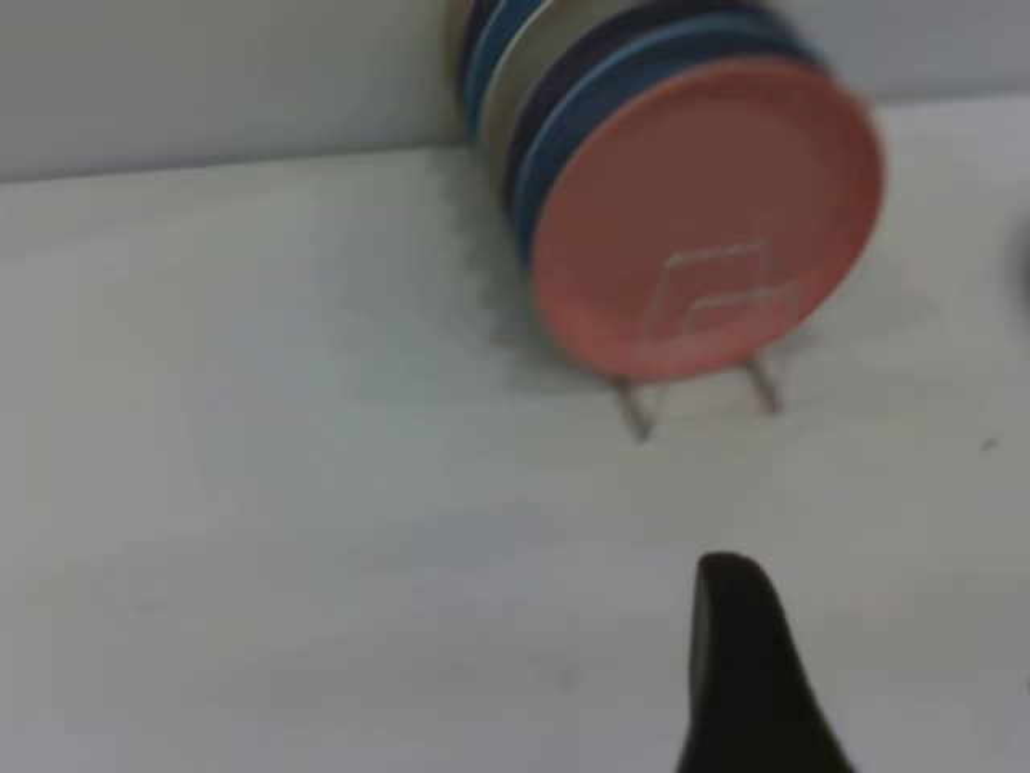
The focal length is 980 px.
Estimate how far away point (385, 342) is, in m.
0.62
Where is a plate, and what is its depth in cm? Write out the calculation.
Position in the image: (710, 216)
Edge pixels: (570, 355), (838, 87)
Span in the image = √((838 - 570)² + (355 - 87)²) = 379 px
Physical span ≈ 19.6 cm
Depth = focal length × physical span / span in the image = 980 × 19.6 / 379 = 50.7 cm
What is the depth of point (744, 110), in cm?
50.0
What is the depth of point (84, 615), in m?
0.50
